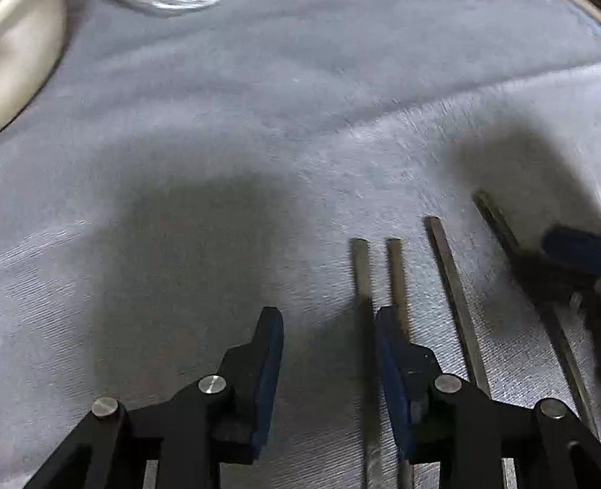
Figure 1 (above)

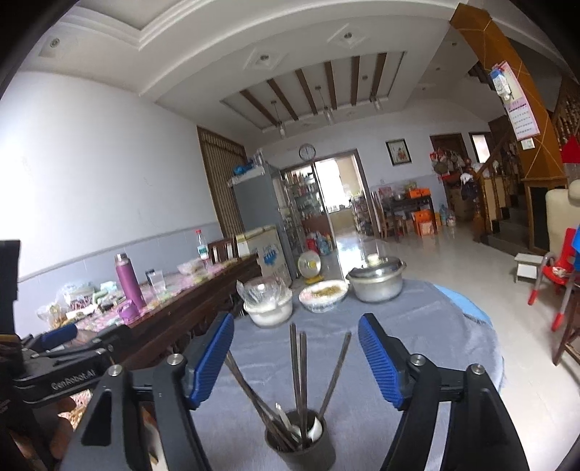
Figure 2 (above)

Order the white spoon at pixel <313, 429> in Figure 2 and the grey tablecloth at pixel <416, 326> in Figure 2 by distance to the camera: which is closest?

The white spoon.

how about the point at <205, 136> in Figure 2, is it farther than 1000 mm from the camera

Yes.

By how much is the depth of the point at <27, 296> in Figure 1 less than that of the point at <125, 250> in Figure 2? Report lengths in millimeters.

1226 mm.

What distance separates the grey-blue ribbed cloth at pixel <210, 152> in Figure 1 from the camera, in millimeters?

171 mm.

